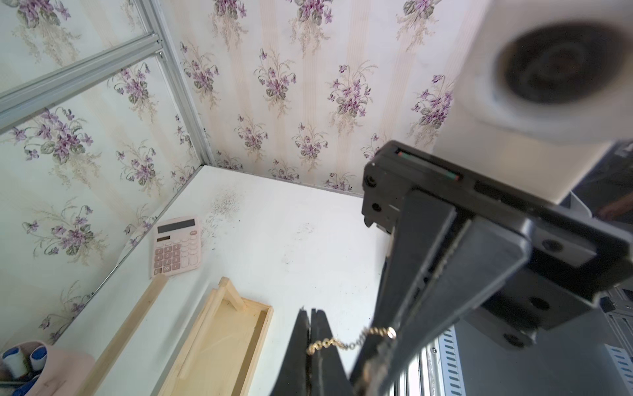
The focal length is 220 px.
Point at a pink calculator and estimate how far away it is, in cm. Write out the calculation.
Location: (176, 233)
Edge pixels: (174, 218), (175, 274)
Size in pixels = sqrt((175 - 174)^2 + (274 - 218)^2) = 56 px
Real size ≈ 14.9 cm
Depth = focal length * real size / size in pixels = 220 * 14.9 / 56 = 58.5 cm
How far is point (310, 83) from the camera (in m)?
0.617
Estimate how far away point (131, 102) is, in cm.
58.1
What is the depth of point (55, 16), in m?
0.418
